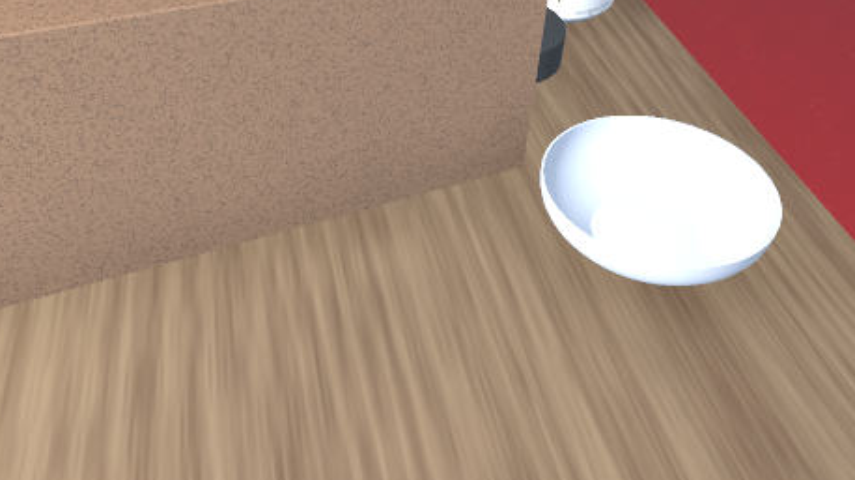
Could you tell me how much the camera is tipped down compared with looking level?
43°
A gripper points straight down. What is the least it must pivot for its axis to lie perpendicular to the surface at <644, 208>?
1°
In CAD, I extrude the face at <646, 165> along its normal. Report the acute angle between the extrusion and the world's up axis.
38°
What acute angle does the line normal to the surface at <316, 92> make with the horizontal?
0°
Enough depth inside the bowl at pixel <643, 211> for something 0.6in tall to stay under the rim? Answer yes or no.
Yes
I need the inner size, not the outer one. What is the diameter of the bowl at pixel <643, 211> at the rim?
3.7in
